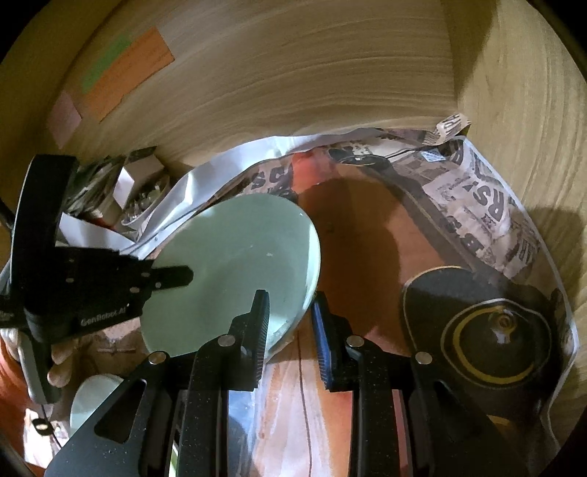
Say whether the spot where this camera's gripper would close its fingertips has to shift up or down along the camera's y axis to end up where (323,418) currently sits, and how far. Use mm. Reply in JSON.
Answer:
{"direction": "down", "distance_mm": 66}

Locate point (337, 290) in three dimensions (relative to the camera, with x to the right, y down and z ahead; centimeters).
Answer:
(3.6, 3.4, 15.9)

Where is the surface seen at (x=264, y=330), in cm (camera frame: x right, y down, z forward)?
(-1.0, 3.8, 9.6)

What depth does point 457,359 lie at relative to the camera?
9.5 cm

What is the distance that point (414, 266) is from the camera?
0.483 feet

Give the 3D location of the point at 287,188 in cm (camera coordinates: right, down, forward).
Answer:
(0.0, -6.6, 26.2)

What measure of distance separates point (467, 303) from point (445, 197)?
0.354 feet

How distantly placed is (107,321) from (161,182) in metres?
0.258

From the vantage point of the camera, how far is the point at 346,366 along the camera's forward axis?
0.071m

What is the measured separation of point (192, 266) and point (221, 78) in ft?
0.708

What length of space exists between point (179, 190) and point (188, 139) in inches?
3.08

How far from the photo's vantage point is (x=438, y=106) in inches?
7.27

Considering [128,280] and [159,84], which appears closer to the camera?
[128,280]

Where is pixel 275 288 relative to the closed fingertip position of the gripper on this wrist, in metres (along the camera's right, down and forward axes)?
(-0.010, -0.003, 0.040)

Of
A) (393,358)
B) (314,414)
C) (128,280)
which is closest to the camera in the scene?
(393,358)

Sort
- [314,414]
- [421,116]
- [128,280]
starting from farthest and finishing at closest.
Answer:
[421,116], [128,280], [314,414]

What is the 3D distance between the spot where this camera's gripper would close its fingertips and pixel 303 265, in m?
0.037

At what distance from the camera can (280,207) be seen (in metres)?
0.172

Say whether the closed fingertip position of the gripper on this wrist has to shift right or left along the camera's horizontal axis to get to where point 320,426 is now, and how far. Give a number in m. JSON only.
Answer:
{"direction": "right", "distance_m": 0.019}

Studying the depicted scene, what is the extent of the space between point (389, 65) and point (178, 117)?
272mm

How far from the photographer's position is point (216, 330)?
0.537 ft

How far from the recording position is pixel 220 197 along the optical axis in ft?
0.967

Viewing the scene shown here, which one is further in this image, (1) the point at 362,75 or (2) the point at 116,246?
(2) the point at 116,246

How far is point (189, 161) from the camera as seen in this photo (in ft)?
1.024

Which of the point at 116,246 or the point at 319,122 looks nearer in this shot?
the point at 319,122

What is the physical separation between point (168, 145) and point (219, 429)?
356 millimetres

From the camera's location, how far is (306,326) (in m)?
0.148
